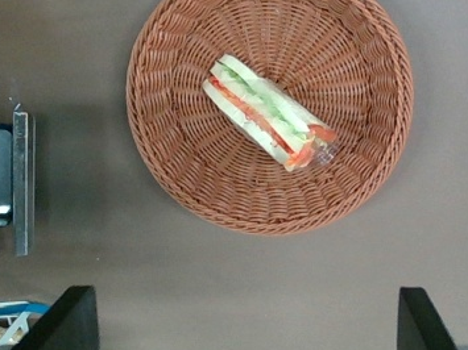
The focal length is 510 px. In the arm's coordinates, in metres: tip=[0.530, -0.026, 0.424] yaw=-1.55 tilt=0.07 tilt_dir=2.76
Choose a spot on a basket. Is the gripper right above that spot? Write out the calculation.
Basket: at (288, 13)
Spot straight below the gripper: (284, 107)
Error right in the picture ≈ 0.002 m
Error up in the picture ≈ 0.086 m
Picture right, in the arm's axes = (cos(yaw), sin(yaw)) = (cos(-1.55), sin(-1.55)) = (0.021, -1.000)
Picture up, in the arm's axes = (-sin(yaw), cos(yaw)) = (1.000, 0.021)
Move = error right · picture right + error up · picture up = 0.002 · (0.021, -1.000) + 0.086 · (1.000, 0.021) = (0.086, 0.000) m
New position = tip + move = (0.530, -0.026) + (0.086, 0.000) = (0.616, -0.026) m
Length of the move = √(0.086² + 0.000²) = 0.086 m
Lined up (within 0.02 m)? 0.086 ≥ 0.02, so no
